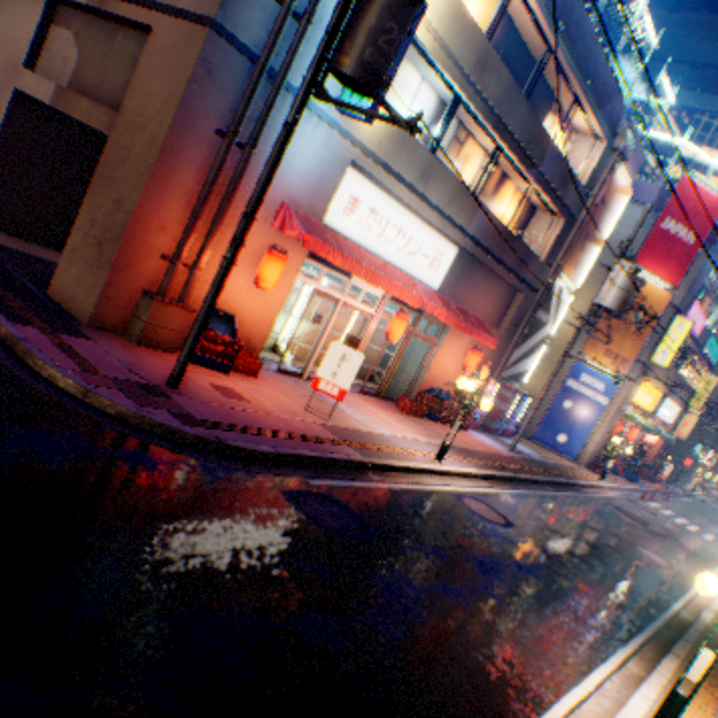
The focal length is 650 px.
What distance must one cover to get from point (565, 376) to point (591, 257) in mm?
5922

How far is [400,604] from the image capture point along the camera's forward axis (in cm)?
782

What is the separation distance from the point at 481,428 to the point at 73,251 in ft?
56.9

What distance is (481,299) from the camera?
900 inches

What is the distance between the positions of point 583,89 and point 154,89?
14.3 metres

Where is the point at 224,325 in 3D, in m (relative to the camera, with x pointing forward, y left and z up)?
(14.42, 2.87, 0.65)

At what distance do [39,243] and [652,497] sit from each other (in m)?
30.9

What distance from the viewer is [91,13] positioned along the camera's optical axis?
48.9ft

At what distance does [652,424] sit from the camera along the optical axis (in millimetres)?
37532

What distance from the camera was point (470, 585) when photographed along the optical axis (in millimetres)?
9504

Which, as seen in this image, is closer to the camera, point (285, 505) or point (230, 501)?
point (230, 501)

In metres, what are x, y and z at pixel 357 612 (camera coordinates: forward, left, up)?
(7.13, 0.00, -2.91)

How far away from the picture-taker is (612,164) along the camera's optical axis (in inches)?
946

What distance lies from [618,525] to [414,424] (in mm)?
8246

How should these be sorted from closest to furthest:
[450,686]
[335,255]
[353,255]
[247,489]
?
[450,686]
[247,489]
[335,255]
[353,255]

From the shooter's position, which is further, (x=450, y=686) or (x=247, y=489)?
(x=247, y=489)

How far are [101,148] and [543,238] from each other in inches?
593

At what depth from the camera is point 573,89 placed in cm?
2104

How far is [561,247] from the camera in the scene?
81.6 ft

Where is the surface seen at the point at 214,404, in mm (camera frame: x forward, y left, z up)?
(11579, 2516, -852)

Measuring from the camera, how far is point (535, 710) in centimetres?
677

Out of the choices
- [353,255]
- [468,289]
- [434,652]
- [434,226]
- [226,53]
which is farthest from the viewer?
[468,289]
